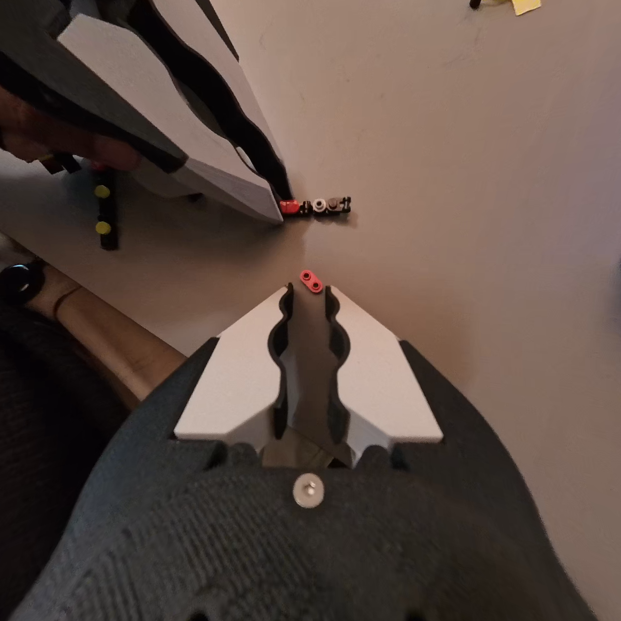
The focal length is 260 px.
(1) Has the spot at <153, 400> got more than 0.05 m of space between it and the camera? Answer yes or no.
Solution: yes
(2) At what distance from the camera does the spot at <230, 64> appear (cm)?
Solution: I'd say 11.7 cm.
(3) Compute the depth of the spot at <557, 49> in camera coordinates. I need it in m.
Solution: It's 0.161 m away.
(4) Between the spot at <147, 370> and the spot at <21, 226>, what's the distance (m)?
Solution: Around 0.131 m, point to point.
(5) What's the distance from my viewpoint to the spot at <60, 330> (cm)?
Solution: Depth: 17.5 cm.
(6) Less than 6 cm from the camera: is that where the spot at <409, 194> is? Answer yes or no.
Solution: no
